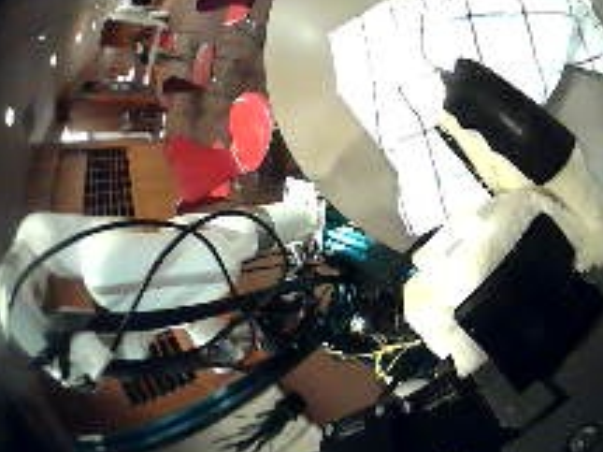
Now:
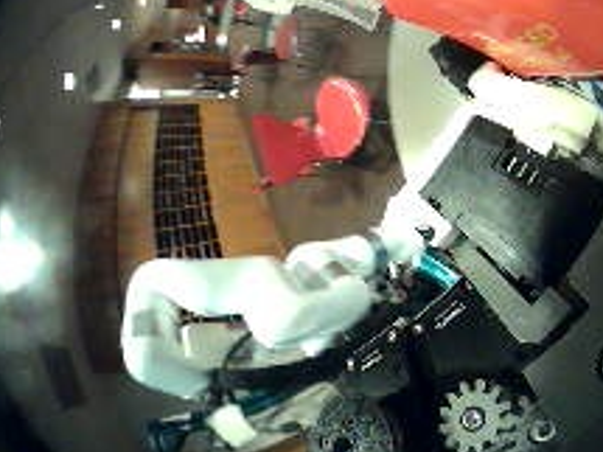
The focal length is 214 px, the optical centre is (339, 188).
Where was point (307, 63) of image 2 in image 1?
[225, 91]
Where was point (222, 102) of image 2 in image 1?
[151, 145]
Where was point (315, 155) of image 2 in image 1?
[227, 174]
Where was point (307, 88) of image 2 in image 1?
[225, 117]
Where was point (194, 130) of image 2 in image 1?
[123, 174]
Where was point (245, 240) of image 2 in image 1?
hidden
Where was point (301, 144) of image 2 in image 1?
[215, 164]
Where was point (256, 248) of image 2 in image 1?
hidden
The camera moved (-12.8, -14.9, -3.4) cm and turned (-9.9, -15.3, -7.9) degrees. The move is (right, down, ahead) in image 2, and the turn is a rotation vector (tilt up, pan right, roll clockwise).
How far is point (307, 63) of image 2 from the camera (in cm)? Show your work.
Match in image 1: (225, 91)
Lens distortion: too large to triangulate
Depth by eye ≈ 193.7 cm
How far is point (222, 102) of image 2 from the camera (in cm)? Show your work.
Match in image 1: (151, 145)
Lens distortion: too large to triangulate
Depth by eye ≈ 384.2 cm
